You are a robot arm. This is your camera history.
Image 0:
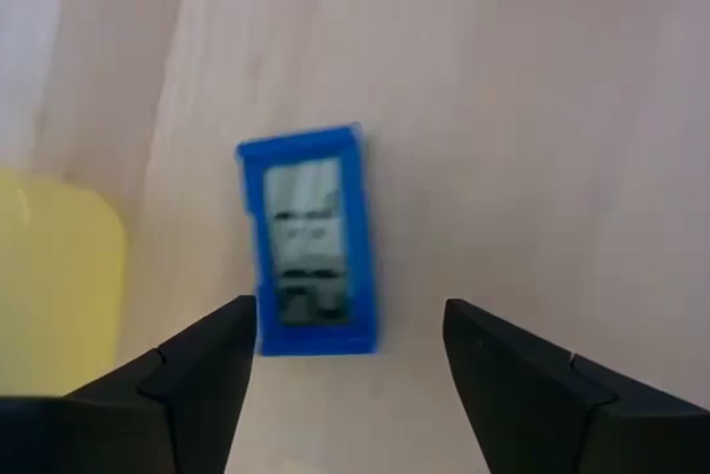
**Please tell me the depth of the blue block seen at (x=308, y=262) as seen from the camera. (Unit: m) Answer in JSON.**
{"value_m": 0.121}

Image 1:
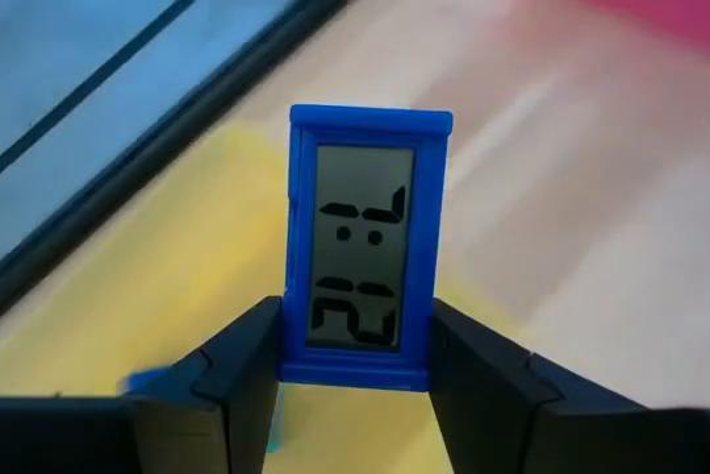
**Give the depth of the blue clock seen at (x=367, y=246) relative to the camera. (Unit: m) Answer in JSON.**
{"value_m": 0.093}

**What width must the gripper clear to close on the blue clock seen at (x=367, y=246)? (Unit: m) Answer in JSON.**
{"value_m": 0.033}

